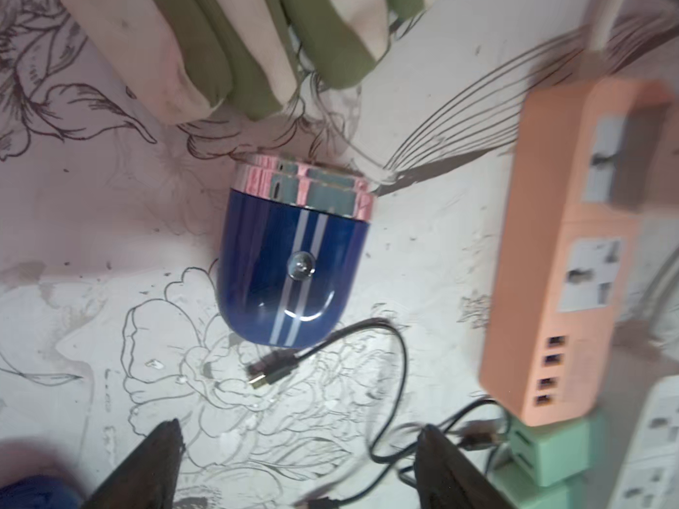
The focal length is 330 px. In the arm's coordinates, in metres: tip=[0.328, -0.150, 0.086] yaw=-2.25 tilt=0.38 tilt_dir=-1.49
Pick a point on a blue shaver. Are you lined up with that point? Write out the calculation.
Blue shaver: at (301, 206)
Spot straight below the gripper: (260, 336)
Gap right in the picture ≈ 0.010 m
Gap up in the picture ≈ 0.061 m
Picture right, in the arm's axes = (cos(yaw), sin(yaw)) = (cos(-2.25), sin(-2.25)) = (-0.628, -0.778)
Picture up, in the arm's axes = (-sin(yaw), cos(yaw)) = (0.778, -0.628)
Move = gap right × picture right + gap up × picture up = 0.010 × (-0.628, -0.778) + 0.061 × (0.778, -0.628) = (0.041, -0.046) m
Goal = tip + move = (0.328, -0.150) + (0.041, -0.046) = (0.369, -0.196) m
Length of the move = √(0.041² + (-0.046)²) = 0.062 m
Lined up (within 0.02 m)? 0.062 ≥ 0.02, so no
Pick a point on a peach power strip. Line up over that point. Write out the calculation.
Peach power strip: at (567, 241)
Spot straight below the gripper: (260, 336)
Gap right in the picture ≈ 0.139 m
Gap up in the picture ≈ 0.043 m
Picture right, in the arm's axes = (cos(yaw), sin(yaw)) = (cos(-2.25), sin(-2.25)) = (-0.628, -0.778)
Picture up, in the arm's axes = (-sin(yaw), cos(yaw)) = (0.778, -0.628)
Move = gap right × picture right + gap up × picture up = 0.139 × (-0.628, -0.778) + 0.043 × (0.778, -0.628) = (-0.054, -0.135) m
Goal = tip + move = (0.328, -0.150) + (-0.054, -0.135) = (0.274, -0.285) m
Length of the move = √((-0.054)² + (-0.135)²) = 0.145 m
Lined up before the move (within 0.02 m)? 0.145 ≥ 0.02, so no
